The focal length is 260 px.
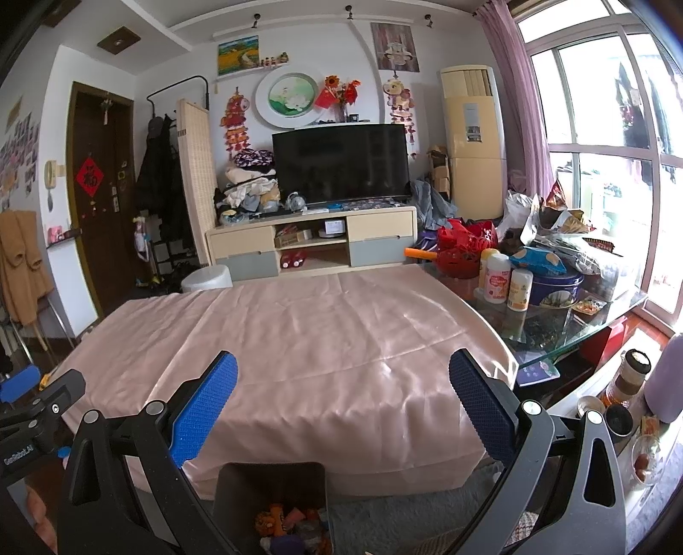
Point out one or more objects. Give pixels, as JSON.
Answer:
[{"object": "table", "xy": [600, 316]}]

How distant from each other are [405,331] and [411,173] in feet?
6.565

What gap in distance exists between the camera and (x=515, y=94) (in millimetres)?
1336

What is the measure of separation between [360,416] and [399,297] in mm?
336

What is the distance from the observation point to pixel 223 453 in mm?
332

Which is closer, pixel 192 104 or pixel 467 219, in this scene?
pixel 192 104

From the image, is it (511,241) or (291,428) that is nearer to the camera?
(291,428)

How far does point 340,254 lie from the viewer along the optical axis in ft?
6.436

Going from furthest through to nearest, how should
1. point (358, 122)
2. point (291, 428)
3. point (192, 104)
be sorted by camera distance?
point (358, 122)
point (192, 104)
point (291, 428)

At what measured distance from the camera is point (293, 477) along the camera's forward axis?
1.117 feet

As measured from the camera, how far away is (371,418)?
309mm

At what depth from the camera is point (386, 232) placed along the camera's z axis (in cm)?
174.6

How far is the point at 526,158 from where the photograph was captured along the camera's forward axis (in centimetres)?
138.7

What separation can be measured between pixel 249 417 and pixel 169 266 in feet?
7.558

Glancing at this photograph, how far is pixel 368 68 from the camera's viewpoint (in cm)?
175.3

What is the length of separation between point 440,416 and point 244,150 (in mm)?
2141

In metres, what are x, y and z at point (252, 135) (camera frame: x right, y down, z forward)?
(-0.752, -1.238, 1.909)

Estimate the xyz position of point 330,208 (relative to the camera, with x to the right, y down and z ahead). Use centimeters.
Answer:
(-7.5, -52.0, 182.4)
